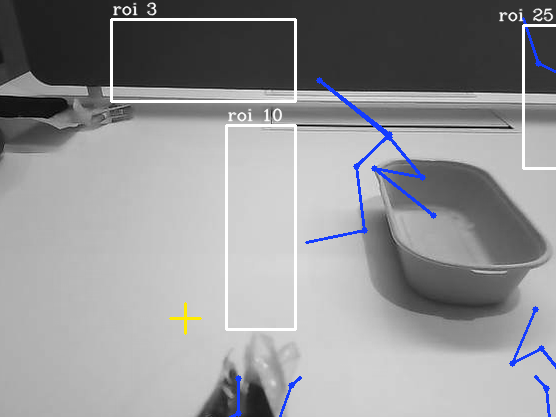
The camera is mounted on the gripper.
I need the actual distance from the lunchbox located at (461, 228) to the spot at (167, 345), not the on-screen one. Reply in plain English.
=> The estimated distance from the spot at (167, 345) to the lunchbox located at (461, 228) is 29.6 cm.
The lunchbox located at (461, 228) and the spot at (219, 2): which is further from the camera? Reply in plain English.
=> Between the lunchbox located at (461, 228) and the spot at (219, 2), the one lying at greater depth is the spot at (219, 2).
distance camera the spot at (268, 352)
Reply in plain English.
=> The camera sees the spot at (268, 352) at a depth of 30.7 cm.
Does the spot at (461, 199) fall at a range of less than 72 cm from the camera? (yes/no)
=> Yes
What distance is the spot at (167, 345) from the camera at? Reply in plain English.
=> From where the picture was taken, the spot at (167, 345) is about 31.3 cm away.
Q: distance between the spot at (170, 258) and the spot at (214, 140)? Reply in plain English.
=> The estimated distance from the spot at (214, 140) to the spot at (170, 258) is 28.8 cm.
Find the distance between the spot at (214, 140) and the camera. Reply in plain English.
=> The range from the camera to the spot at (214, 140) is 65.3 cm.
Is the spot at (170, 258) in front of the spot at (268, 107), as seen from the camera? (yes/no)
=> Yes
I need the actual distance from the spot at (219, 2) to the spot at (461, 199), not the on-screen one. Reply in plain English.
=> The Euclidean distance from the spot at (219, 2) to the spot at (461, 199) measures 50.8 cm.
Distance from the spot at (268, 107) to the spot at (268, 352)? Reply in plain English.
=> Taking depth into account, the spot at (268, 352) and the spot at (268, 107) are 56.4 cm apart.
